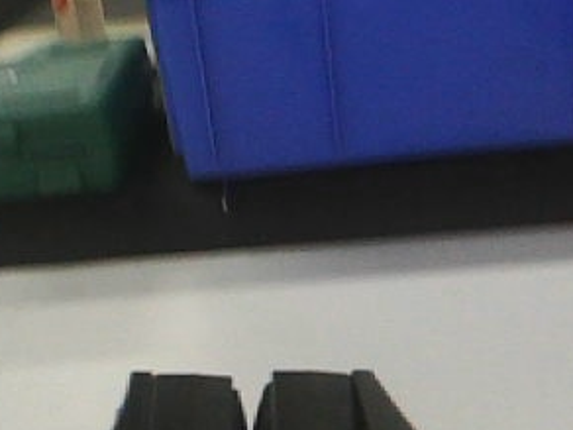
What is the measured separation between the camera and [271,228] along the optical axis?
75.8cm

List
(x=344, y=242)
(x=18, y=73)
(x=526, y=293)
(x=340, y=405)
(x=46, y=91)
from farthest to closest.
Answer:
(x=18, y=73) → (x=46, y=91) → (x=344, y=242) → (x=526, y=293) → (x=340, y=405)

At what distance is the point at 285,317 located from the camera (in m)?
0.654

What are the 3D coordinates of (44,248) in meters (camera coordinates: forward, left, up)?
(0.774, 0.194, -0.027)

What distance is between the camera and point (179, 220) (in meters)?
0.772

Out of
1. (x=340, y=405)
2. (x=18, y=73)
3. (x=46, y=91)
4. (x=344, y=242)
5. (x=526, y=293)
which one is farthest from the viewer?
(x=18, y=73)

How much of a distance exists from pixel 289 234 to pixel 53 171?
19.9cm

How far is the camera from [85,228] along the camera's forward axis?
2.554 feet

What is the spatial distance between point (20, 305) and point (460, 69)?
37.5cm

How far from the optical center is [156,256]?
30.03 inches

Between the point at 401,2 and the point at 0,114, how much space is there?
1.075 ft

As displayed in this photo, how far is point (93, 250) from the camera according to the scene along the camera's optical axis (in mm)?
769

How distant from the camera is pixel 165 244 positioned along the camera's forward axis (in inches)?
30.06

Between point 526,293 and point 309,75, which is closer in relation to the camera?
point 526,293

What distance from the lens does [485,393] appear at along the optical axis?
54.9cm

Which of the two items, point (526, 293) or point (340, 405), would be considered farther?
point (526, 293)

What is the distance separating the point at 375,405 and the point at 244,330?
0.535 metres

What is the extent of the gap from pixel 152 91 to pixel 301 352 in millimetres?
431

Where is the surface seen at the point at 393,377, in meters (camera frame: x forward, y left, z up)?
(0.573, -0.062, -0.095)

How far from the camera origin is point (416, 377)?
570mm

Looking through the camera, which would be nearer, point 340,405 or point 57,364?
point 340,405

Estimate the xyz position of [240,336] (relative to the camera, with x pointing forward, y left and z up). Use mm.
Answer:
(636, 30, -80)

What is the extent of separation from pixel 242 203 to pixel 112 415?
0.252 m
